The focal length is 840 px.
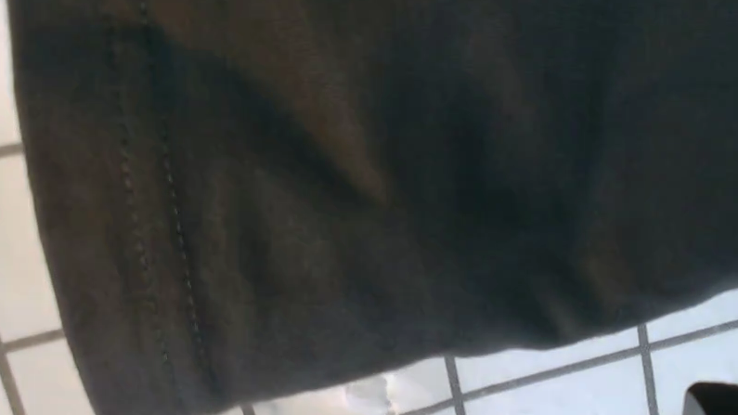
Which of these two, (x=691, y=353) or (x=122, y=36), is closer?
(x=122, y=36)

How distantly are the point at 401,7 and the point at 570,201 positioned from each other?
0.054 metres

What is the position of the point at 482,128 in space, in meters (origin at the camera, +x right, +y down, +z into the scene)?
(0.023, -0.016, 0.172)

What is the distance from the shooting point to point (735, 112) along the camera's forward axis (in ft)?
0.570

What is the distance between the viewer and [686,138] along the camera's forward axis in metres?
0.175

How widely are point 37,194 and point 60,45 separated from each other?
0.029 meters

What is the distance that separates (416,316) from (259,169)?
0.147ft

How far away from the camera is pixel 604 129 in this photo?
0.174m

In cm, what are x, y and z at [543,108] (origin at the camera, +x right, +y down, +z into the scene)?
(3.6, -2.1, 17.3)

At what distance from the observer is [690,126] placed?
174 mm

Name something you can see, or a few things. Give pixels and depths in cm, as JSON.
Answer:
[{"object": "hem", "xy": [142, 255], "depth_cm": 16.8}]

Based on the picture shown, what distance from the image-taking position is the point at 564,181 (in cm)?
17.5

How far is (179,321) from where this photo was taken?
169 mm

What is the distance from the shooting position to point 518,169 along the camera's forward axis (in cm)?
17.5

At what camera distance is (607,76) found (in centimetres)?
17.3

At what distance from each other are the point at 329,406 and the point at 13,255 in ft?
0.239

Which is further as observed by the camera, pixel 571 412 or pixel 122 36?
pixel 571 412
